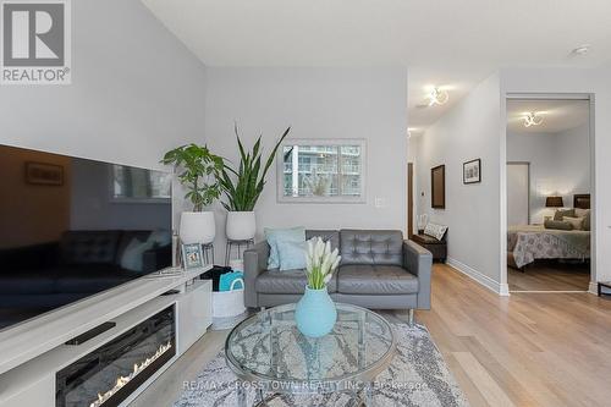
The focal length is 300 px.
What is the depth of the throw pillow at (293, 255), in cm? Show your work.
Edge pixels: (291, 241), (291, 270)
Real size ≈ 28.3 cm
Size in the image = 270 − 241 = 29 px
Distance from the camera = focal length × real size ÷ size in the image = 300 × 28.3 ÷ 29 = 292.8 cm
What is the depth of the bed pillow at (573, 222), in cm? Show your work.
Edge pixels: (563, 218), (583, 218)
Real size ≈ 35.3 cm
Size in the image = 583 − 563 = 20 px
Distance from the camera = focal length × real size ÷ size in the image = 300 × 35.3 ÷ 20 = 529.5 cm
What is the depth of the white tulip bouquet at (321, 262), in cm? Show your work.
Edge pixels: (319, 236), (319, 289)
Real size ≈ 27.9 cm
Size in the image = 289 − 236 = 53 px
Distance from the camera = focal length × real size ÷ size in the image = 300 × 27.9 ÷ 53 = 157.9 cm
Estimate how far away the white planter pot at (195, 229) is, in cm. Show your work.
Edge pixels: (179, 227), (215, 227)
Real size ≈ 32.3 cm
Size in the image = 215 − 179 = 36 px
Distance from the camera = focal length × real size ÷ size in the image = 300 × 32.3 ÷ 36 = 269.2 cm
